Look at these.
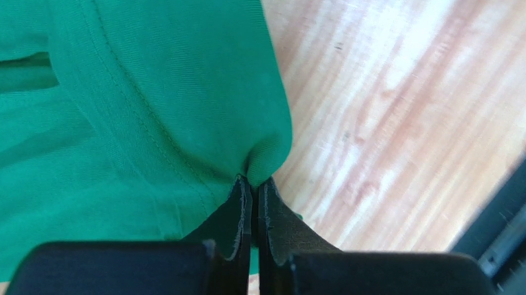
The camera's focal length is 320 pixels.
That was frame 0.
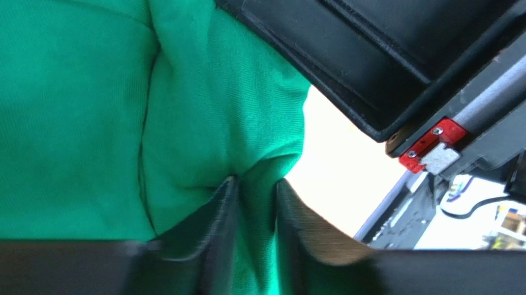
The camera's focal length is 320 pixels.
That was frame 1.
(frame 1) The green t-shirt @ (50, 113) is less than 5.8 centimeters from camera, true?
nope
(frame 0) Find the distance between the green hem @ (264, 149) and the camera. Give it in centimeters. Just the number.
14.6
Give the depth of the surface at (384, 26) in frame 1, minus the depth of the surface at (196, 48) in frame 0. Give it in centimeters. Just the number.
-3.5
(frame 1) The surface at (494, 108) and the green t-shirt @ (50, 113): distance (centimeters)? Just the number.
15.0
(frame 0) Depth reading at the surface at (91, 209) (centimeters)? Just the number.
16.5
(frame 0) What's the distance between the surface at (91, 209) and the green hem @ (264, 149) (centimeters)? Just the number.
9.8
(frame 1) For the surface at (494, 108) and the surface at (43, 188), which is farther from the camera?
surface at (43, 188)
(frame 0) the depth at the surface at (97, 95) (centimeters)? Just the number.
14.1
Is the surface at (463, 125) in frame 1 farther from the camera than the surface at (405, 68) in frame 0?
nope
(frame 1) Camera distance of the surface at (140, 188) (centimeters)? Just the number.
14.7
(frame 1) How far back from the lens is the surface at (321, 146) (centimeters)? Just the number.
25.1
